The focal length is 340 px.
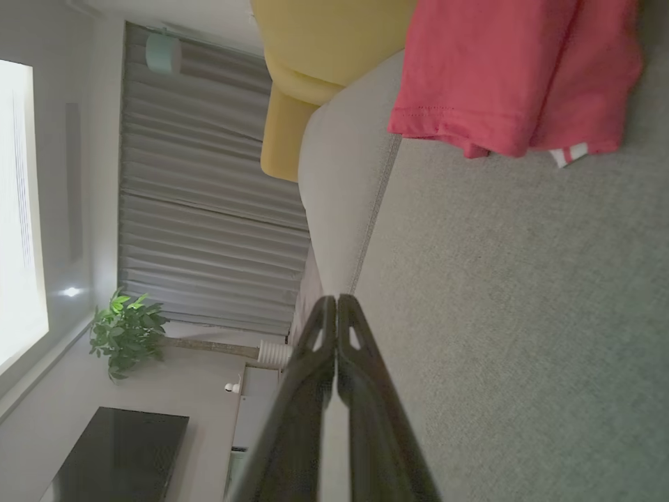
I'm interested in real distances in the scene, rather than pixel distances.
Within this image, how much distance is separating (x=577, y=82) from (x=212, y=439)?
310.7 centimetres

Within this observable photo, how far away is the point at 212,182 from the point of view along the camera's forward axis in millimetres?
3619

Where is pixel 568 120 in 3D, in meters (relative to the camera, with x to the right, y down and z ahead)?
(0.096, -0.054, 0.143)

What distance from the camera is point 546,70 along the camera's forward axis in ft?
0.47

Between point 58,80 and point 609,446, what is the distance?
3782 mm

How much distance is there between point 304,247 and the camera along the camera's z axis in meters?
3.96

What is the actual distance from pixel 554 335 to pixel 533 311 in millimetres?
15

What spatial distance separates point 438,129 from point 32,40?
3.37 meters

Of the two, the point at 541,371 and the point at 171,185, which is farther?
the point at 171,185

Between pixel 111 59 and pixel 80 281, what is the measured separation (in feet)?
7.27

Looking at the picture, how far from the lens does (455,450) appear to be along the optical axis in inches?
7.19

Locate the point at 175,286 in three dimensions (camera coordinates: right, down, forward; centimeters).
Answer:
(-185.6, 41.1, 396.2)

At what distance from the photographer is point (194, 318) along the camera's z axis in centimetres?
413.6

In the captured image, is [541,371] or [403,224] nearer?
[541,371]

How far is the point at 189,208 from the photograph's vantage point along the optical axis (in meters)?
3.68

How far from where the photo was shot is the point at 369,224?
0.61 meters

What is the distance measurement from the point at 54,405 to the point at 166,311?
1565 mm

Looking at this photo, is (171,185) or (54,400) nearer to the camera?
(54,400)

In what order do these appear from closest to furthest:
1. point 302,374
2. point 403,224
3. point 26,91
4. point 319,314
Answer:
point 302,374
point 319,314
point 403,224
point 26,91

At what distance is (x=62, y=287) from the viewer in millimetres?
3297

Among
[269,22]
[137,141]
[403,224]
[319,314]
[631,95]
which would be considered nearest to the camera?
[319,314]

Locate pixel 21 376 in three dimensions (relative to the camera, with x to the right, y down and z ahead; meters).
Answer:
(-2.689, 1.066, 2.762)

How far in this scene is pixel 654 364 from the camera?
108 millimetres
